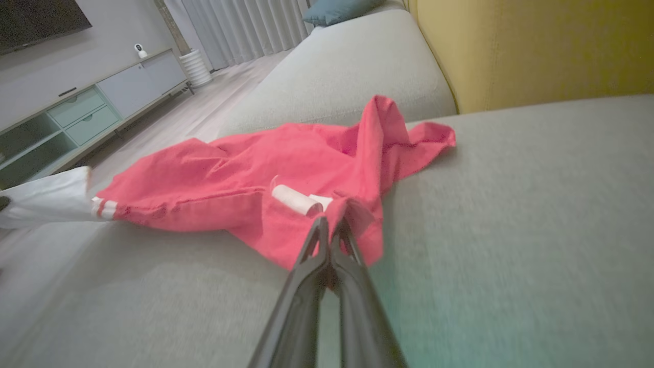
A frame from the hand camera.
Estimate depth: the spot at pixel (97,165).
=> ~1.90 m.
Identify the one closer to the camera: the spot at pixel (461,189) or the spot at pixel (140,83).
=> The spot at pixel (461,189).
Now determine: the spot at pixel (50,150) or the spot at pixel (145,242), which is farther from the camera?
=> The spot at pixel (50,150).
